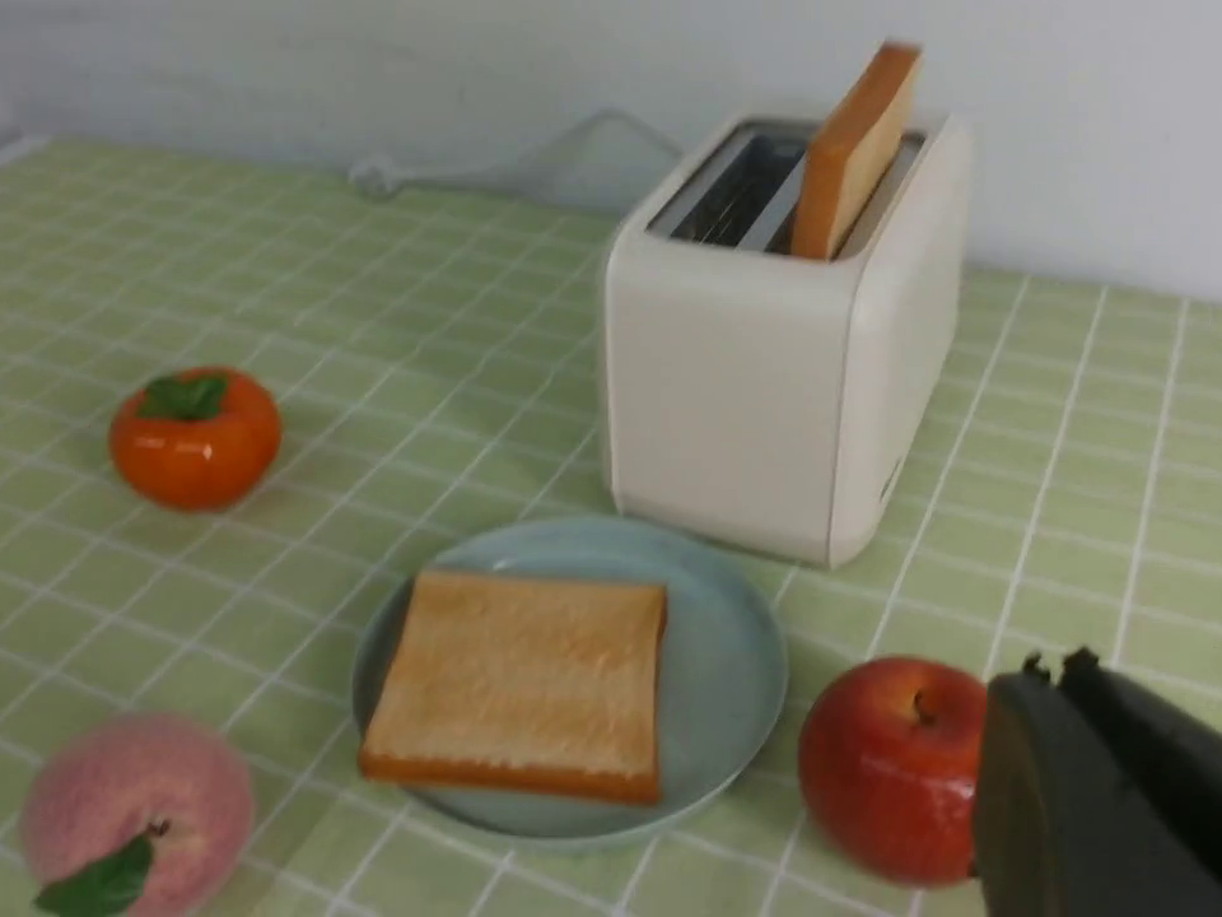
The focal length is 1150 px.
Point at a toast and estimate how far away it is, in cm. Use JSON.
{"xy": [519, 692], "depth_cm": 46.4}
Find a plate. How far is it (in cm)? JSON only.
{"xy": [723, 670], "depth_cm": 50.4}
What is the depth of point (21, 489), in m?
0.652
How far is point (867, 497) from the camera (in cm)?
51.6
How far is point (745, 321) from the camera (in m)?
0.472
